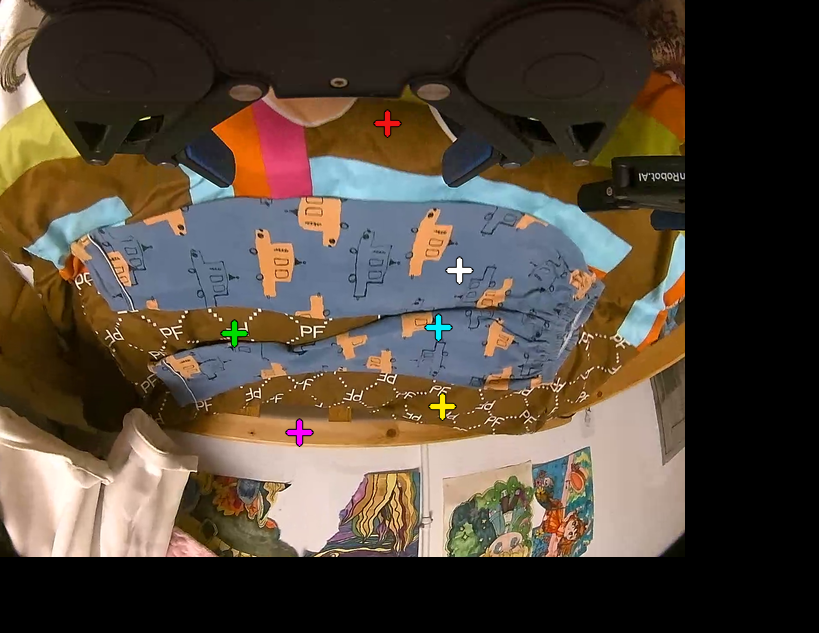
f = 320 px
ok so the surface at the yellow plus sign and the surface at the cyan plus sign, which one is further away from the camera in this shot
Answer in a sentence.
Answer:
As for the surface at the yellow plus sign and the surface at the cyan plus sign, the farther away is the surface at the yellow plus sign.
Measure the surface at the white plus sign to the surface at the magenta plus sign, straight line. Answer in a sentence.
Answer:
Taking depth into account, the surface at the white plus sign and the surface at the magenta plus sign are 0.445 metres apart.
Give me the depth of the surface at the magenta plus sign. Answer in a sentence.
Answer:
The estimated depth of the surface at the magenta plus sign from the camera is 0.571 metres.
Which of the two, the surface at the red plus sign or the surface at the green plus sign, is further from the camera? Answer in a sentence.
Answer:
Of the surface at the red plus sign and the surface at the green plus sign, the one with the larger depth is the surface at the green plus sign.
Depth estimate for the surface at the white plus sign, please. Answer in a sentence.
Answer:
From the viewpoint of this photo, the surface at the white plus sign is 0.374 metres away.
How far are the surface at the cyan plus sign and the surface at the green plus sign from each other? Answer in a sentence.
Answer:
The distance from the surface at the cyan plus sign to the surface at the green plus sign is 0.278 metres.
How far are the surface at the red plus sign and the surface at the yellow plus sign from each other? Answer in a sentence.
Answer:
Measured in 3D, the distance from the surface at the red plus sign to the surface at the yellow plus sign is 0.494 metres.
